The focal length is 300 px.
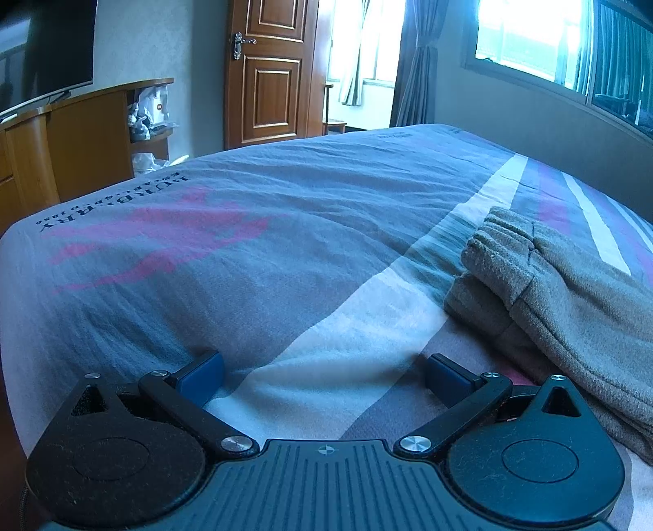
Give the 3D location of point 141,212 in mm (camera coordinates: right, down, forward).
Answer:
(-167, -54, 232)

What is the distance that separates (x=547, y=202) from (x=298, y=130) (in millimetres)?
1921

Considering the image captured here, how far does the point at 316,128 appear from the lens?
2.12 metres

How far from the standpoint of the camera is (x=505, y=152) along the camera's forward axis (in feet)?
2.62

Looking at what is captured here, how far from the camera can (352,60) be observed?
2.75 m

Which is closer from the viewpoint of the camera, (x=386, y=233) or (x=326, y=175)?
(x=386, y=233)

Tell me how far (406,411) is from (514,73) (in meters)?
1.96

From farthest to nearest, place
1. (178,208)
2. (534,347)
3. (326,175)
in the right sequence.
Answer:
(326,175) → (178,208) → (534,347)

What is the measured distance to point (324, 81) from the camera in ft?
6.49

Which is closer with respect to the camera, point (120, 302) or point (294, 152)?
point (120, 302)

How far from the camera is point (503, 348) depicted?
0.15 m

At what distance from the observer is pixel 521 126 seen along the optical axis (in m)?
1.33

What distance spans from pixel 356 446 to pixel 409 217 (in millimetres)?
250

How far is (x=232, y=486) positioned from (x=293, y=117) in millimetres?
2184

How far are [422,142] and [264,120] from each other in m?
1.43

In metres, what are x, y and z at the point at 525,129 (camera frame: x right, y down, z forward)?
(1.138, -0.822, 1.324)

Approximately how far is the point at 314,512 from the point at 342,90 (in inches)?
140.25

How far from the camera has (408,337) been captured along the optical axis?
0.519 feet

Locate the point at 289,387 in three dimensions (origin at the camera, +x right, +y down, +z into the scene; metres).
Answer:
(-0.017, 0.052, 0.129)

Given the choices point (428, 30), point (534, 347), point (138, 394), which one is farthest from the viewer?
point (428, 30)

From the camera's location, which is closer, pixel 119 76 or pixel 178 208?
pixel 178 208

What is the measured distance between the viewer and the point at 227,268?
17.9 centimetres

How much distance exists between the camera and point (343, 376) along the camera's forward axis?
0.442ft
